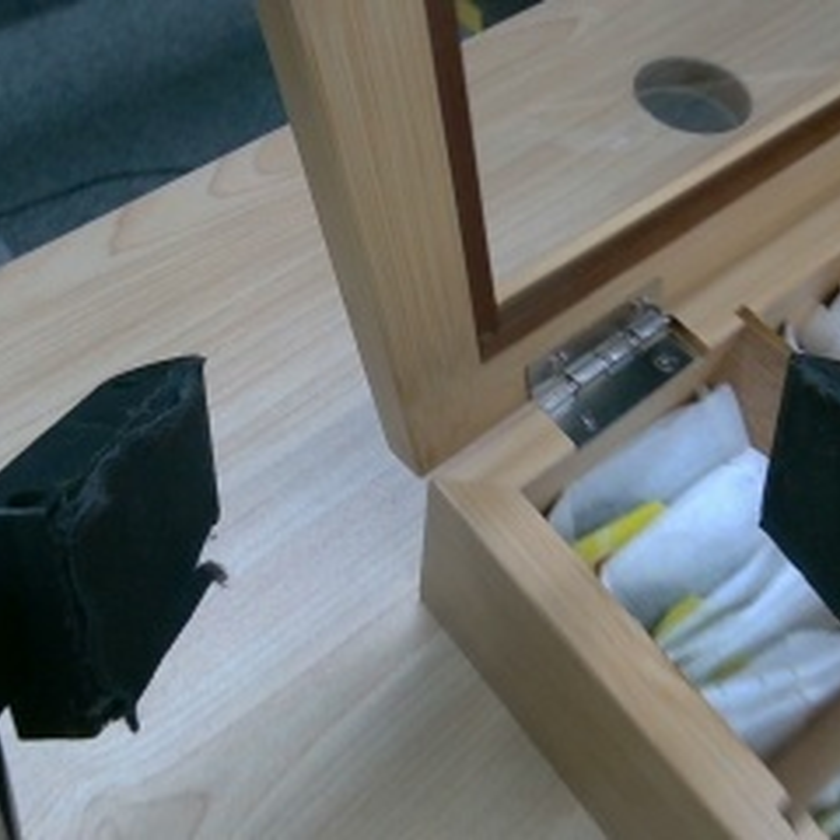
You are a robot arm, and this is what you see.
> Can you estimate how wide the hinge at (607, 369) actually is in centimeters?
1.8 cm
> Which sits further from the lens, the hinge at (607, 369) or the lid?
the lid
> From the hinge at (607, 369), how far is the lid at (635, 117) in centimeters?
19.7 cm
